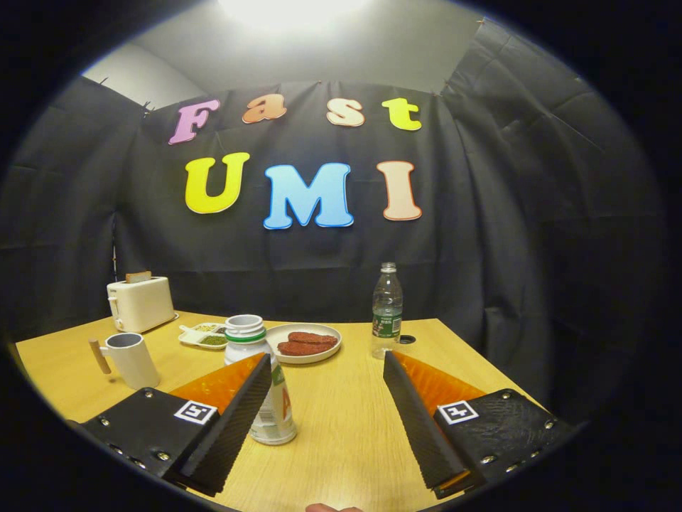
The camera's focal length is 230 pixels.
Q: What's the range from the camera to the wooden table at pixel [341, 420]? [millimeters]
A: 237
Q: Distance of the small divided dish at pixel [203, 336] from the lens? [millimeters]
A: 500
Q: Which is the more faraway one, the white plate at pixel [327, 348] or the spot at [152, 267]?
A: spot at [152, 267]
Q: dist the white plate at pixel [327, 348] to the small divided dish at pixel [203, 336]? [millimeters]
A: 334
Q: Can you estimate how far the spot at [521, 202] is from the cream toaster at pixel [141, 304]? [millimeters]
A: 1403
Q: Check which of the cream toaster at pixel [141, 304] and the spot at [450, 412] is farther from the camera.
A: cream toaster at pixel [141, 304]
Q: Find the real distance, not the image one, between the spot at [450, 412] and the wooden table at pixel [341, 420]. [millimeters]
A: 255
